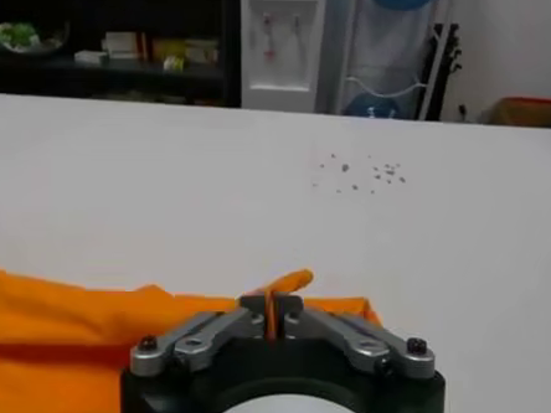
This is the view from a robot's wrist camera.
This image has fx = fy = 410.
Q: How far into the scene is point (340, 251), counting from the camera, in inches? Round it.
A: 16 in.
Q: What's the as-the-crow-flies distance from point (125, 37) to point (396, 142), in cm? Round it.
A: 163 cm.
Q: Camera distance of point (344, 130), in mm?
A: 606 mm.
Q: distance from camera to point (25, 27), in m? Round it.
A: 1.70 m.
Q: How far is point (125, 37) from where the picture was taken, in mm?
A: 1801 mm.
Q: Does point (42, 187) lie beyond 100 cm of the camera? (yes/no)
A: No.
